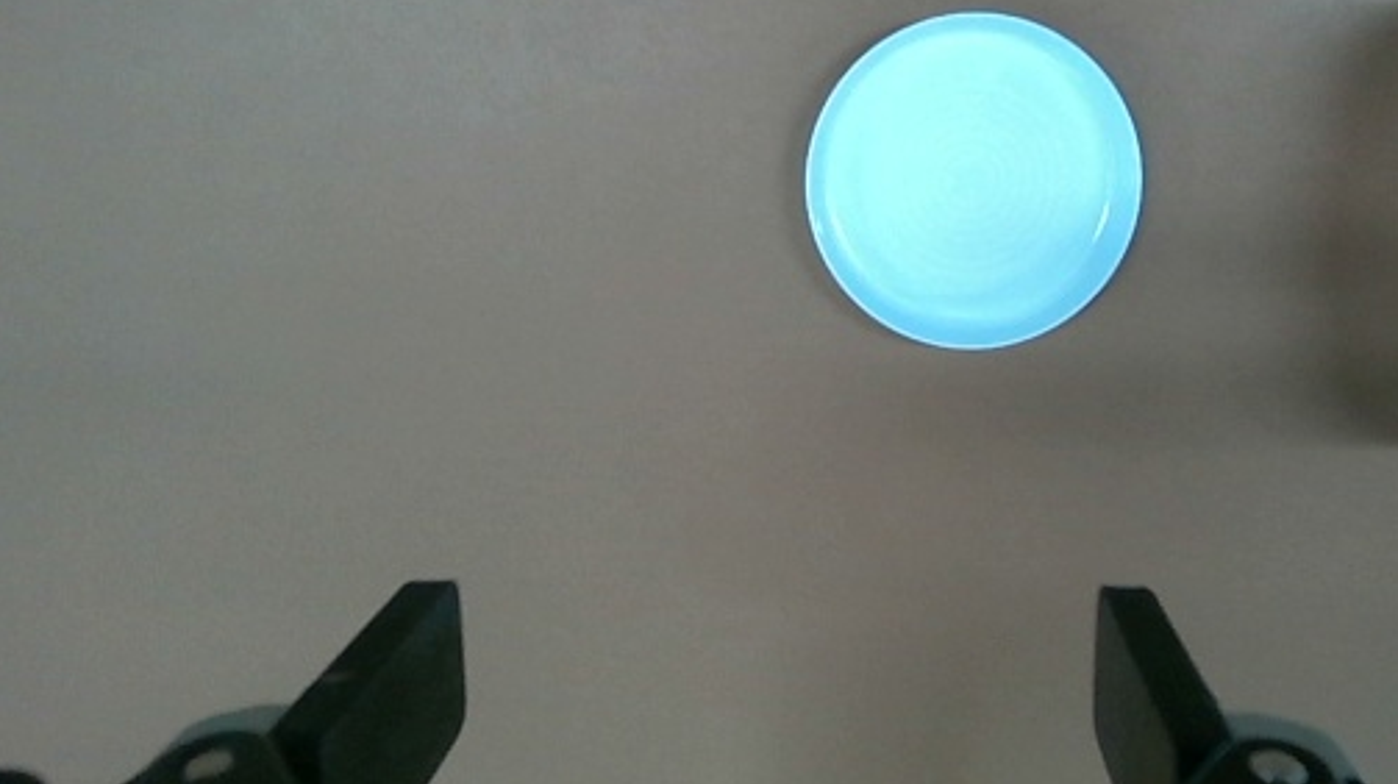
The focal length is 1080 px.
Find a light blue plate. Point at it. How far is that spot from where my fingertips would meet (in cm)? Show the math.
Where the fingertips would meet: pixel (778, 647), depth ≈ 16.4 cm
Light blue plate: pixel (976, 170), depth ≈ 60.7 cm
Forward = object depth − fingertip depth = 60.7 − 16.4 = 44.3 cm
Right of the fingertips ≈ 8.4 cm
Down from the fingertips ≈ -10.1 cm
Total distance = √(forward² + right² + down²) = √(44.3² + 8.4² + (-10.1)²) = 46.2 cm
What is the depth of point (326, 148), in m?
0.605
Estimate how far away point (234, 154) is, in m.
0.604
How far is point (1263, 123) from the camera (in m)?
0.614
